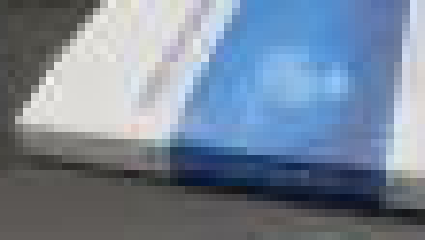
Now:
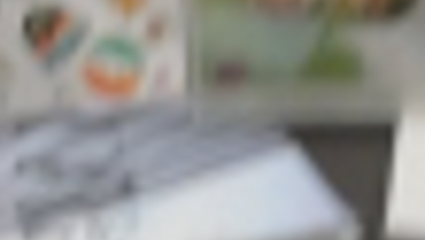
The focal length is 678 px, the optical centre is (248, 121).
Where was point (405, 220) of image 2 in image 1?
[45, 112]
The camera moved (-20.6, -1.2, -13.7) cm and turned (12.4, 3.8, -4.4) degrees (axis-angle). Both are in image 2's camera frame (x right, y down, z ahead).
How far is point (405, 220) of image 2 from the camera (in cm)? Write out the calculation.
Match in image 1: (45, 112)
Lens distortion: too large to triangulate
Depth ≈ 41.0 cm
